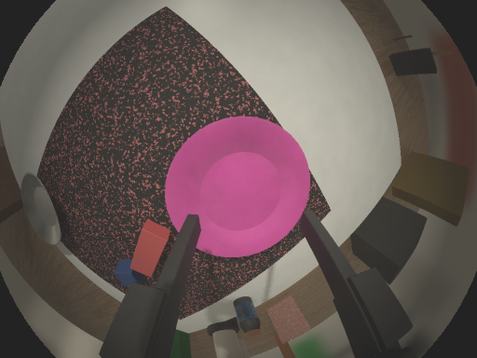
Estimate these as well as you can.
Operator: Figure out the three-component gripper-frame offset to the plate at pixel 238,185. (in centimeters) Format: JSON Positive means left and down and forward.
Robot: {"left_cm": 1.0, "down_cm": -0.3, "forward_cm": 7.3}
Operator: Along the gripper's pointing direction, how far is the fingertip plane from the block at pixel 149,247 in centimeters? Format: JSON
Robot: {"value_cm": 2.0}
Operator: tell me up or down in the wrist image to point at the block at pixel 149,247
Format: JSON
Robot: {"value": "down"}
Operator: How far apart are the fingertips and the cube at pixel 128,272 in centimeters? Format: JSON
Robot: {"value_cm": 20.4}
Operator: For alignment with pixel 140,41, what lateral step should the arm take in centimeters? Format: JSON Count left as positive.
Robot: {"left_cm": 13.6}
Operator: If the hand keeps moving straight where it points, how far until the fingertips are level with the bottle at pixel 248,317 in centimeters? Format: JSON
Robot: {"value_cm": 0.9}
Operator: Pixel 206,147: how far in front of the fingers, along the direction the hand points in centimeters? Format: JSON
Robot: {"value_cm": 6.1}
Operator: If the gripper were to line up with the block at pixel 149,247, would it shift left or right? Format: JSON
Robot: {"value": "left"}
